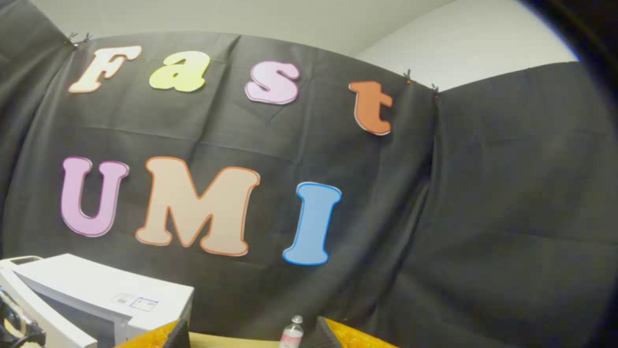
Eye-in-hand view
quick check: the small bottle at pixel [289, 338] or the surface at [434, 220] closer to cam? small bottle at pixel [289, 338]
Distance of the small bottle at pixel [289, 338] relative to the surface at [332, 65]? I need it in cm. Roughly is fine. 119
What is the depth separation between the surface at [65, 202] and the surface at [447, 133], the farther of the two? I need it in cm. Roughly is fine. 38
